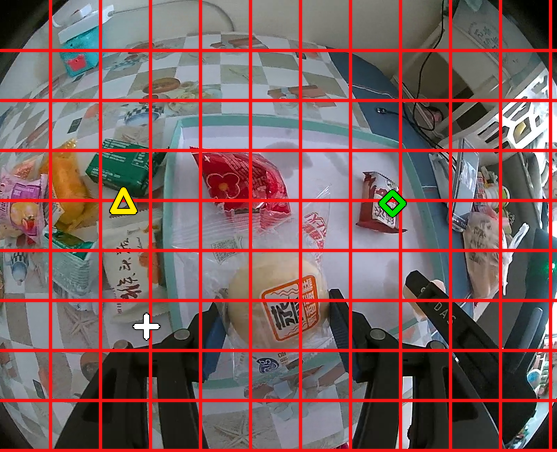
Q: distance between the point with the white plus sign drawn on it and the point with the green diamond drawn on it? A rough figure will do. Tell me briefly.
Around 27 centimetres, point to point.
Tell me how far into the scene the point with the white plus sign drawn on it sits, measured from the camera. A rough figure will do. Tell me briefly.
14 centimetres or so.
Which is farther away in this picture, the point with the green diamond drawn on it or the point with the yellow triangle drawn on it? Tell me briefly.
The point with the green diamond drawn on it is further.
